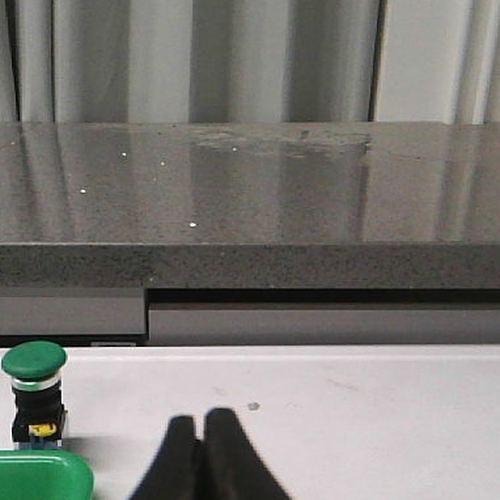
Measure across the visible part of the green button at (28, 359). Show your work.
Real size: about 3.8 cm
Edge pixels: (1, 359), (66, 359)
Size in pixels = 66 - 1 = 65 px
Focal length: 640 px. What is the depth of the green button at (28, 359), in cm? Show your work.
Depth = focal length * real size / size in pixels = 640 * 3.8 / 65 = 37.4 cm
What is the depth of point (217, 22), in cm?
104.1
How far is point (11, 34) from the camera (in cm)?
104.6
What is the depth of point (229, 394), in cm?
49.9
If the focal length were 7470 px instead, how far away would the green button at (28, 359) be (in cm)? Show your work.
Depth = focal length * real size / size in pixels = 7470 * 3.8 / 65 = 436.7 cm
